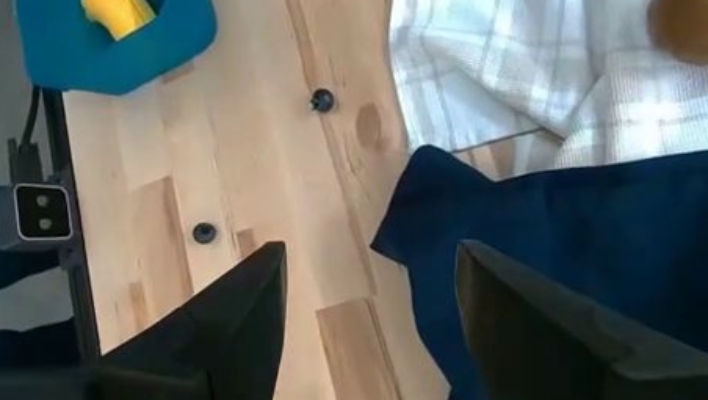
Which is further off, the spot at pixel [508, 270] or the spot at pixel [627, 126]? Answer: spot at pixel [627, 126]
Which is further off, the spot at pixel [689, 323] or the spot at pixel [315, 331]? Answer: spot at pixel [315, 331]
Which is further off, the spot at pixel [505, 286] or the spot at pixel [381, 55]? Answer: spot at pixel [381, 55]
